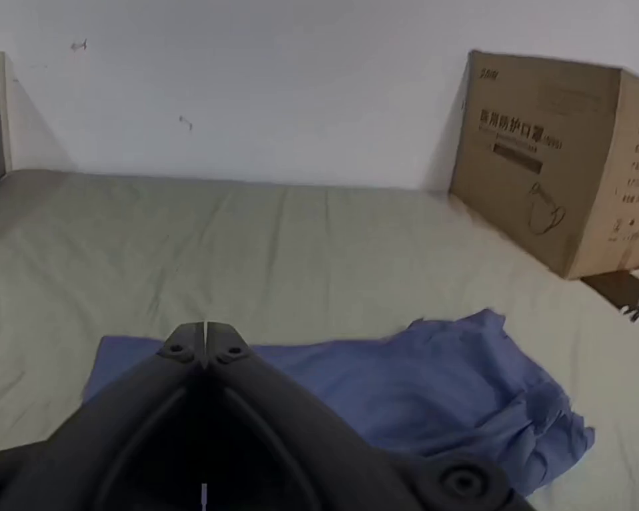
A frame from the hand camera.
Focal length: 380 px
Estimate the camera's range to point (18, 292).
47.3 cm.
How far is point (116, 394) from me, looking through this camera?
Depth: 7.3 cm.
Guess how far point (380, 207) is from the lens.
It's roughly 108.9 cm from the lens.
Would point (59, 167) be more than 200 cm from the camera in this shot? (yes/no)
No
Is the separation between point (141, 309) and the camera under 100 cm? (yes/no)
Yes
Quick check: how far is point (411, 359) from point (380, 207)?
Roughly 61.2 cm in a straight line.
